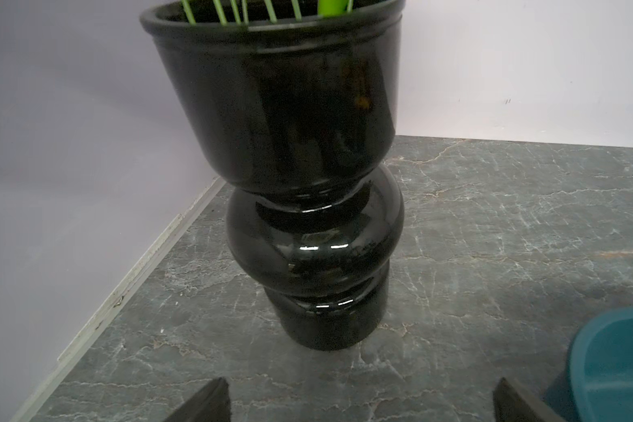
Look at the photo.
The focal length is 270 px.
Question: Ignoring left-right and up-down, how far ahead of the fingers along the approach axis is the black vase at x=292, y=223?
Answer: around 6.4cm

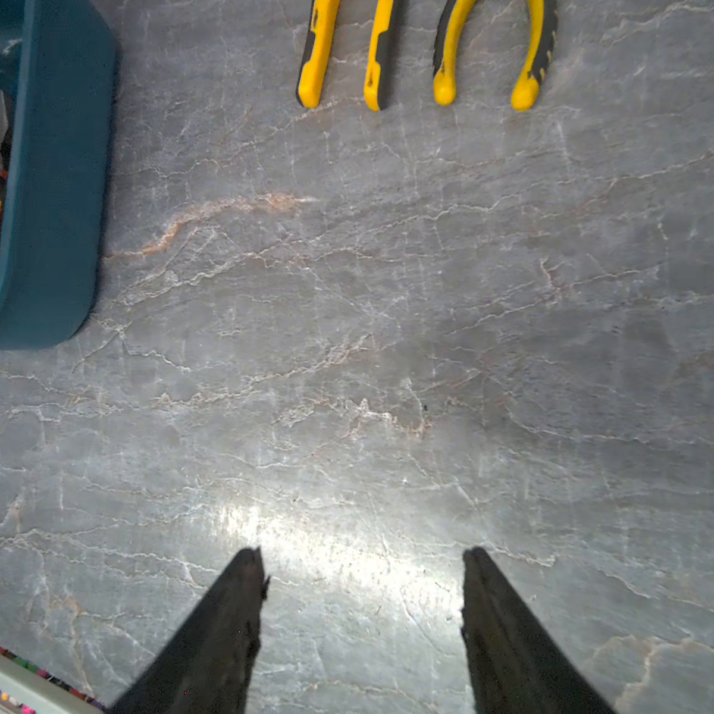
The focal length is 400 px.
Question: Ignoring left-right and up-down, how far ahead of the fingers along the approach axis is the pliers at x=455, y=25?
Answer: around 19.3cm

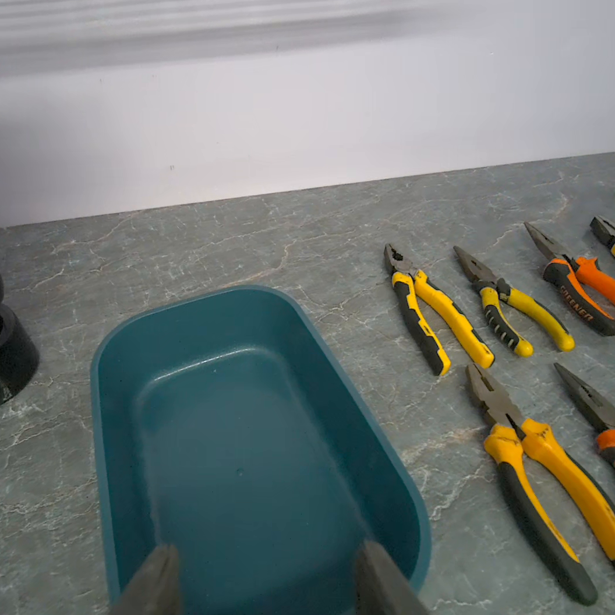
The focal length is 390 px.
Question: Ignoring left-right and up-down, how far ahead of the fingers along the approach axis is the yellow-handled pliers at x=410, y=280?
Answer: around 33.2cm

